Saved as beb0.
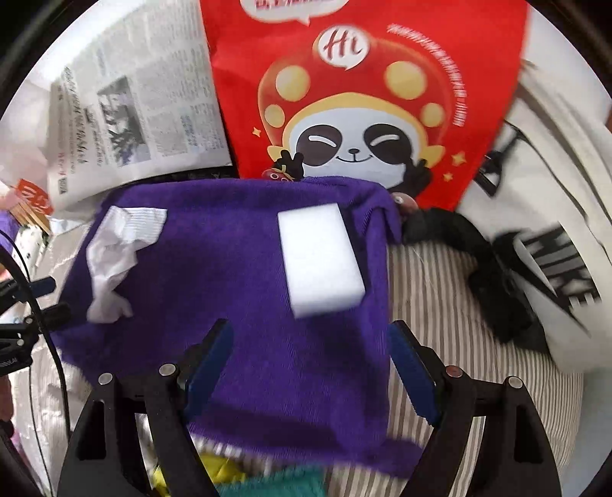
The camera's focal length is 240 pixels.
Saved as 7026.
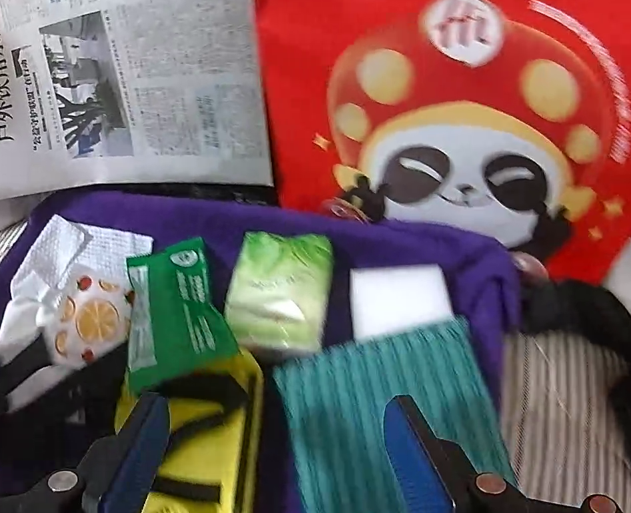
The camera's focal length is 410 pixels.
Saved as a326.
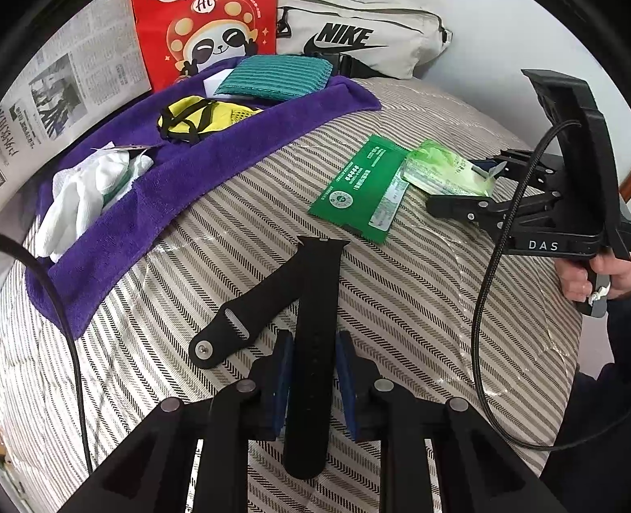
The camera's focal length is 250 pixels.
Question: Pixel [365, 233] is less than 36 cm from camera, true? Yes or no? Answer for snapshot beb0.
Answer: yes

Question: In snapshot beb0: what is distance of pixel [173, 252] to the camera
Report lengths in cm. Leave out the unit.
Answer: 20.6

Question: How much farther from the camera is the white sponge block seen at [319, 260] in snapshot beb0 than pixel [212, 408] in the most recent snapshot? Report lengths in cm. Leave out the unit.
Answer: 10.3

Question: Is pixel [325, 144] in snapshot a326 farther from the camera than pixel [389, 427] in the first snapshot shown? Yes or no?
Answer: yes

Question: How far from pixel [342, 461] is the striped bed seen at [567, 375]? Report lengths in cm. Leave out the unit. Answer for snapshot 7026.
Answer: 15.9

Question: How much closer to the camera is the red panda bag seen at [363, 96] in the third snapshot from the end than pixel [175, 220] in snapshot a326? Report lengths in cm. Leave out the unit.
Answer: 2.7

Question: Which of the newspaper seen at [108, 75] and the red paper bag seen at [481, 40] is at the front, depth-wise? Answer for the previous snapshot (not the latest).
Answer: red paper bag

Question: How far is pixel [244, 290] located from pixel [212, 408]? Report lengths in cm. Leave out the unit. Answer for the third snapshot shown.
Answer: 8.2

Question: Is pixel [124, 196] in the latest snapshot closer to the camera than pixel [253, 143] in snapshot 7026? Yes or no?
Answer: yes

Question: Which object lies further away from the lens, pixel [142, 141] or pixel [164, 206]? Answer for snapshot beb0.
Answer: pixel [164, 206]

